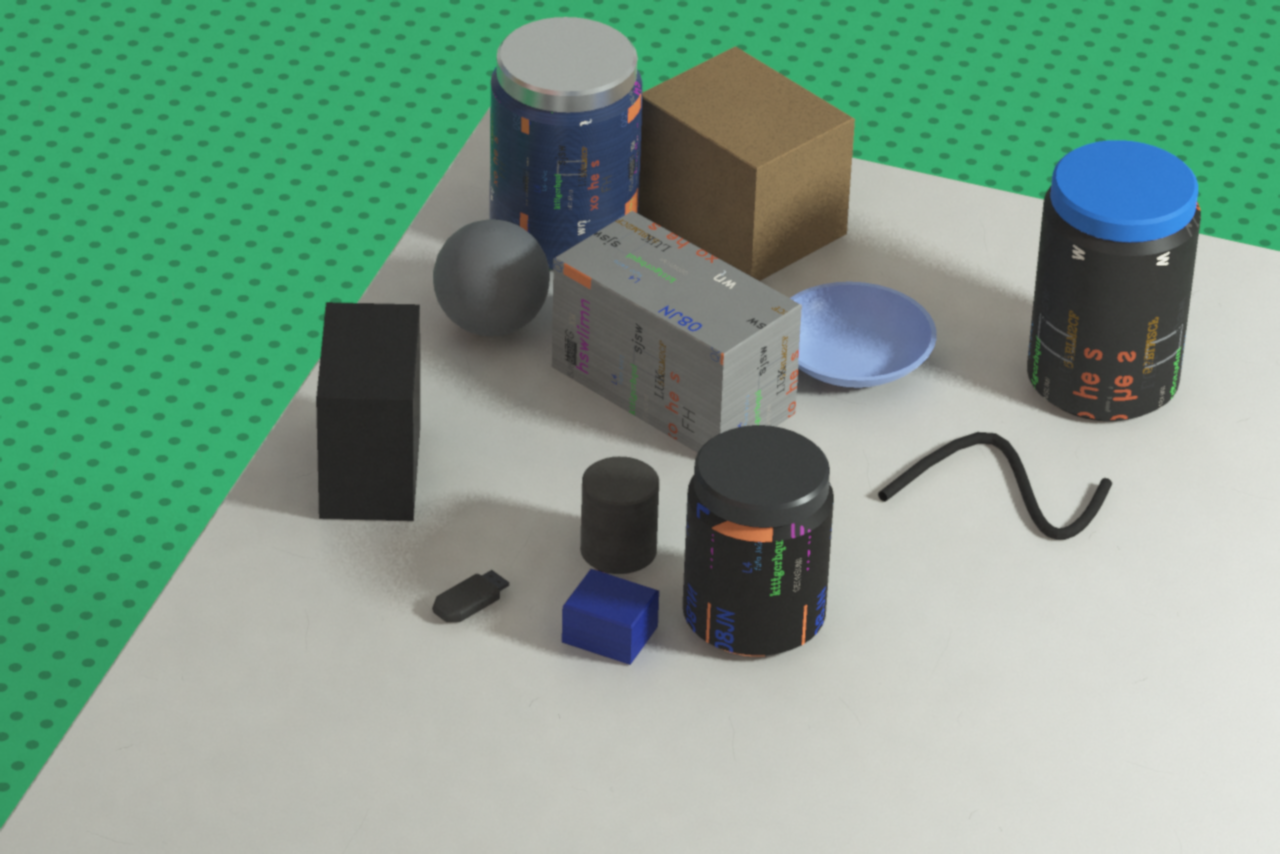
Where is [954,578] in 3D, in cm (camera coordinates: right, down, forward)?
(16.9, 8.1, 239.5)

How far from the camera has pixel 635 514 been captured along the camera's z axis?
7.761 ft

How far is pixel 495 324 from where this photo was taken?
2.522 m

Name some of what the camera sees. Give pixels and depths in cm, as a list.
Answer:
- plug (469, 596): 236.0 cm
- ball (491, 277): 250.8 cm

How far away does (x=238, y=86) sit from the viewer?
14.036 ft

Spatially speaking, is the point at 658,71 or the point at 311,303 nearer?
the point at 311,303

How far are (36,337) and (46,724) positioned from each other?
0.513 m

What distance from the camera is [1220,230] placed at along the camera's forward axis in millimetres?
4135

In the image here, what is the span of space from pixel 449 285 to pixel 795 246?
0.721 ft

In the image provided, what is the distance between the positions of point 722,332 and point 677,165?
7.77 inches

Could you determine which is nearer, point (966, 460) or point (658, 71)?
point (966, 460)

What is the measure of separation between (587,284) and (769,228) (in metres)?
0.155

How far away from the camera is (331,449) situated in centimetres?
238.9

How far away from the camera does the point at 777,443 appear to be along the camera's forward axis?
2.316m

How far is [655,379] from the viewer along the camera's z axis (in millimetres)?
2469

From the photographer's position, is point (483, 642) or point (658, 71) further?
point (658, 71)

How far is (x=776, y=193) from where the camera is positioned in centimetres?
257.0

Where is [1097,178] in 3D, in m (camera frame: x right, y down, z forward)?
(0.251, -0.136, 2.449)
